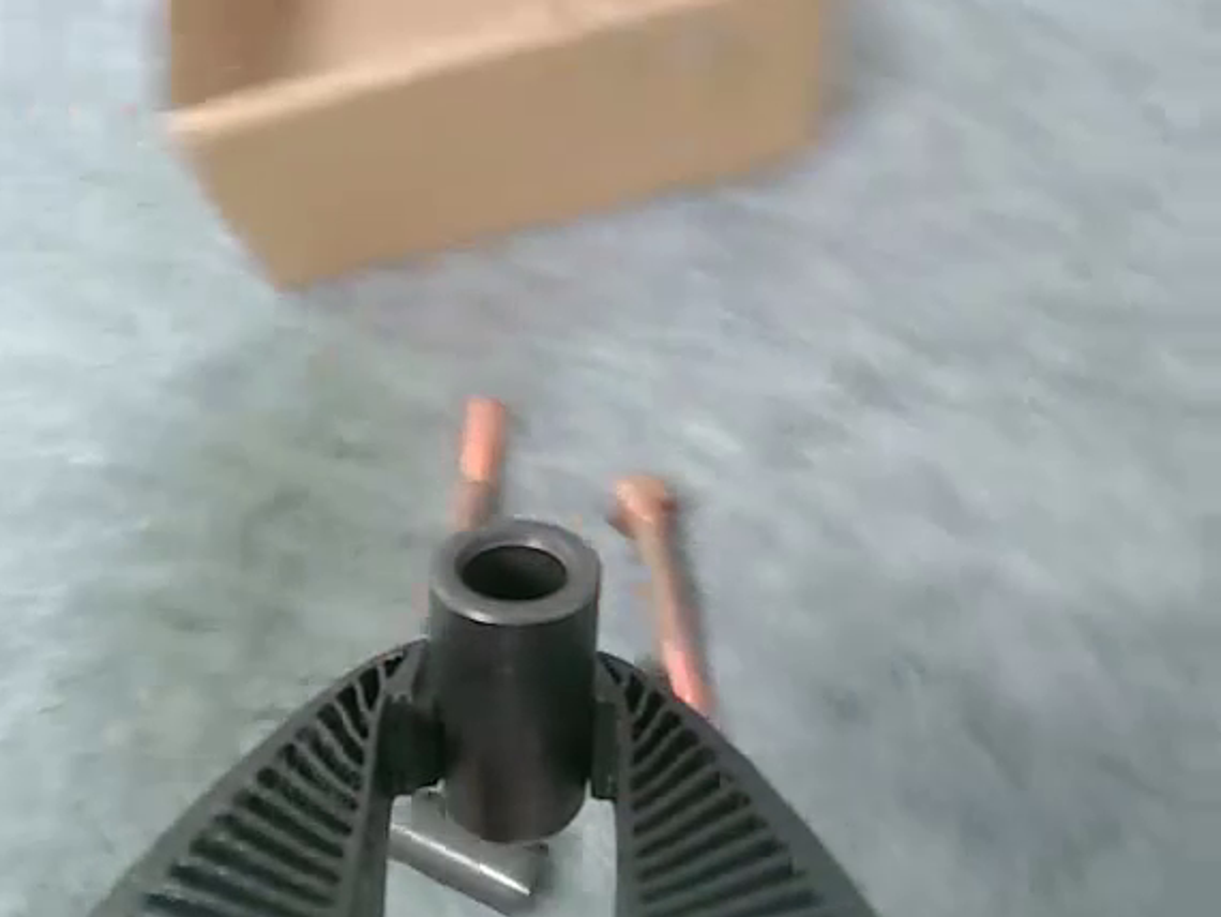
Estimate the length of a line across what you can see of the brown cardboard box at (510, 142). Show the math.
Actual span ~ 18.4 cm
Endpoints: (181, 142), (802, 142)
Span in pixels = 802 - 181 = 621 px
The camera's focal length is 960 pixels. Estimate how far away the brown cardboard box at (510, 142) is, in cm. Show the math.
Distance = focal length * actual span / span in pixels = 960 * 18.4 / 621 = 28.4 cm
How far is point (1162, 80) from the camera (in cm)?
30.3
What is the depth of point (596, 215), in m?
0.317
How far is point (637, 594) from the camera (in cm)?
25.7
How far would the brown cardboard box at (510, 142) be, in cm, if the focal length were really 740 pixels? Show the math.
Distance = focal length * actual span / span in pixels = 740 * 18.4 / 621 = 21.9 cm
